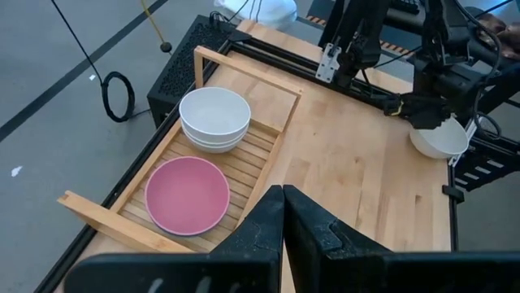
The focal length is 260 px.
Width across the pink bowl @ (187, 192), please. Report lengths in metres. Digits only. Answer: 0.149
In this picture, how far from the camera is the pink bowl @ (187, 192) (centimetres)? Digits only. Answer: 51.7
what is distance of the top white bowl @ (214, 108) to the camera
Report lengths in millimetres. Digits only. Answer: 608
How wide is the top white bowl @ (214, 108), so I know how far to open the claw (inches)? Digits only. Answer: 5.9
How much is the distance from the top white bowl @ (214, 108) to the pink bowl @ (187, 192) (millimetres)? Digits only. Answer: 203
